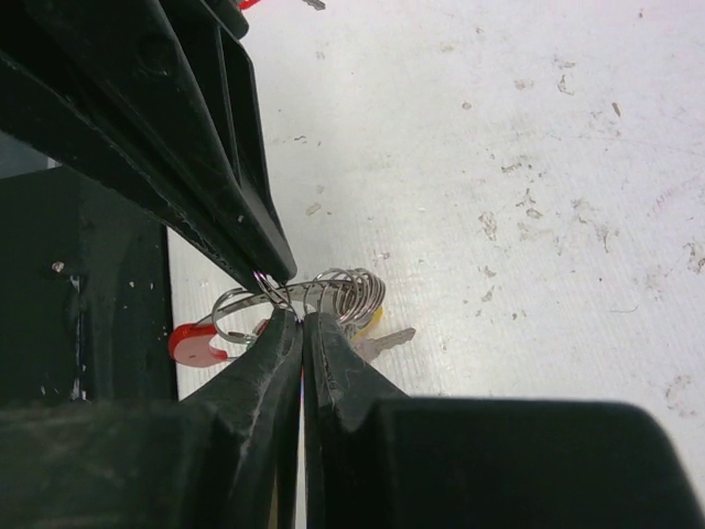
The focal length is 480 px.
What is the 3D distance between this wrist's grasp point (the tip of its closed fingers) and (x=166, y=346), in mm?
198

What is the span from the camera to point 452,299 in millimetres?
321

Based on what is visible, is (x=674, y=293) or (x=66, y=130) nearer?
(x=66, y=130)

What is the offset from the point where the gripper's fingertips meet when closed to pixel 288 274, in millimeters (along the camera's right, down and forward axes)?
(-5, -15, 2)

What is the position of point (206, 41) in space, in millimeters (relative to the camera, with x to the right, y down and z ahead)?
(-42, -64, 133)

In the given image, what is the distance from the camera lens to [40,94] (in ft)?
0.313

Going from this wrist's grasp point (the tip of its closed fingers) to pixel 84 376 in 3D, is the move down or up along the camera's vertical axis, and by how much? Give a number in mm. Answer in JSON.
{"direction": "down", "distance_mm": 56}

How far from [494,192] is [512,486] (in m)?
0.336

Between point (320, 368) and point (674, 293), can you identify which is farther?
point (674, 293)

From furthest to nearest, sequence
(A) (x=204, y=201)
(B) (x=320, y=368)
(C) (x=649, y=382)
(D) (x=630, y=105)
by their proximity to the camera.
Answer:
(D) (x=630, y=105) → (C) (x=649, y=382) → (A) (x=204, y=201) → (B) (x=320, y=368)

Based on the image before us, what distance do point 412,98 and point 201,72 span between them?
0.271m

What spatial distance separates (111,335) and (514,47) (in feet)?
1.238

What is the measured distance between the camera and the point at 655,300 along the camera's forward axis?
1.051ft

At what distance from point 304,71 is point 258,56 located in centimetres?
4.3

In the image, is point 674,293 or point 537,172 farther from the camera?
point 537,172

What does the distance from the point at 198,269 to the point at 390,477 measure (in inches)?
12.38

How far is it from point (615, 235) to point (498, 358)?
0.120 m

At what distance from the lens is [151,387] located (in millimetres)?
301

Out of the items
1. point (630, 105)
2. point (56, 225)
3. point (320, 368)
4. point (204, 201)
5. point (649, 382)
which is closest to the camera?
point (320, 368)

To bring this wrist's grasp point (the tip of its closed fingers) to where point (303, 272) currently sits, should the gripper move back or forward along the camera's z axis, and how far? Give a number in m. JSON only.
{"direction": "forward", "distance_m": 0.179}

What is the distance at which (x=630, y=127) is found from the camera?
1.202ft

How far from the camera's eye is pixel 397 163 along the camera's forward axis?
1.171ft

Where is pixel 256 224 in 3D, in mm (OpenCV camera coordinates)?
(-28, -12, 136)

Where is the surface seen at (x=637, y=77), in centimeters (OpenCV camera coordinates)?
(21.7, -14.3, 38.2)

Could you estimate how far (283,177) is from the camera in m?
0.354

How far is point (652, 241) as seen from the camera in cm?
33.4

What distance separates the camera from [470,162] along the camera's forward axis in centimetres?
35.7
